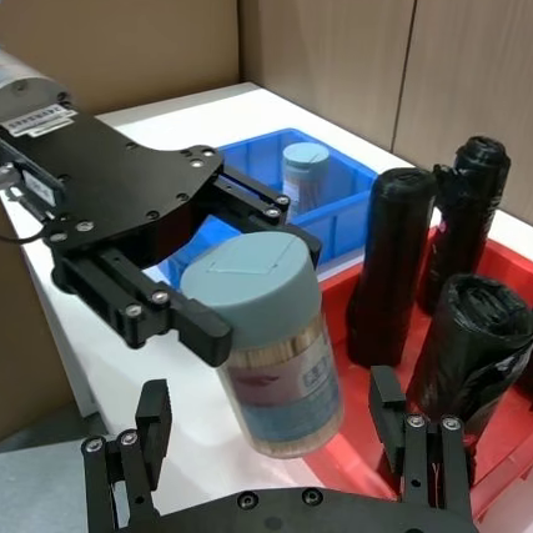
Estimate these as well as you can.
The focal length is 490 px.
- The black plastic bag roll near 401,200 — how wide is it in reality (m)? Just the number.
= 0.037
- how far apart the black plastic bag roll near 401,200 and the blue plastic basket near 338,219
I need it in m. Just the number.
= 0.172
